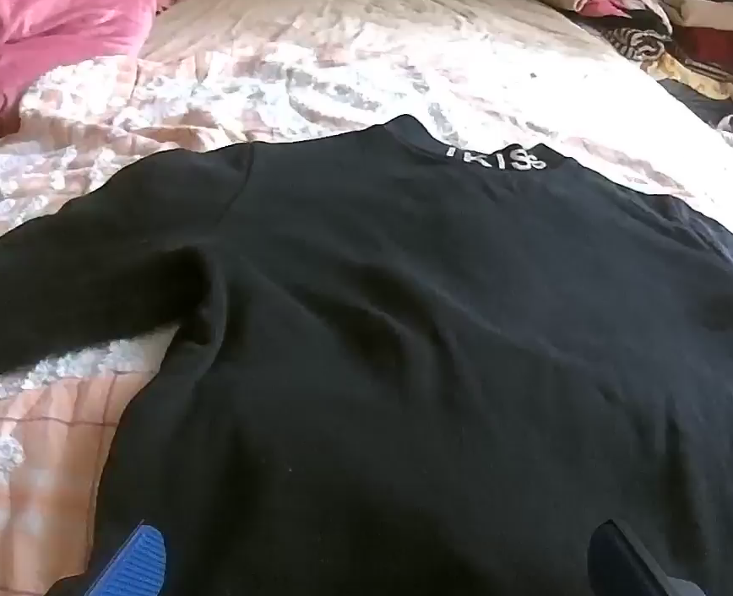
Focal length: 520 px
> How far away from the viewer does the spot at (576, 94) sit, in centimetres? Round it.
The depth is 70 cm.
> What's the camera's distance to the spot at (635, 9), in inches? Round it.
About 53 in from the camera.
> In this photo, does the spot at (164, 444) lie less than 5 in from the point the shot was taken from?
no
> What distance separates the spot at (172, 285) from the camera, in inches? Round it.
The spot at (172, 285) sits about 10 in away.
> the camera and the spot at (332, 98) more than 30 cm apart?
yes
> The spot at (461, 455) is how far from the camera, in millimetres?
Its depth is about 190 mm.
